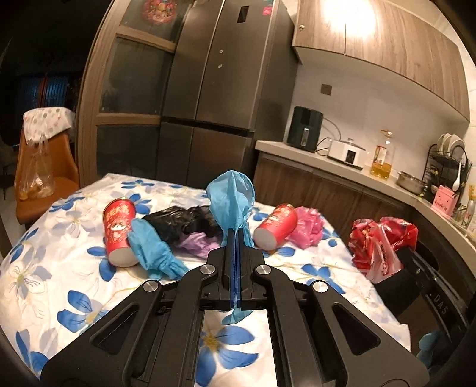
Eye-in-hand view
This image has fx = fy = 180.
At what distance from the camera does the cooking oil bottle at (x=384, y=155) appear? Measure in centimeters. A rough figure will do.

Roughly 89 centimeters

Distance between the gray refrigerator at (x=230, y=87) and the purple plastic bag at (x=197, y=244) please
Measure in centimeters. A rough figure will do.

Roughly 86 centimeters

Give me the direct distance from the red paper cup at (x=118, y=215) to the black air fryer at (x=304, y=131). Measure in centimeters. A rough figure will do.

Roughly 115 centimeters

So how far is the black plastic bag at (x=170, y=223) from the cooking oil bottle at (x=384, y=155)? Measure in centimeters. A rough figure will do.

Roughly 130 centimeters

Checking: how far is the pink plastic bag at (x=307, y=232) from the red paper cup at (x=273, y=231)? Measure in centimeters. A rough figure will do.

Roughly 11 centimeters

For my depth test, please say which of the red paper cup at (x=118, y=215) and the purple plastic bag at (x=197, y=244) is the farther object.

The purple plastic bag

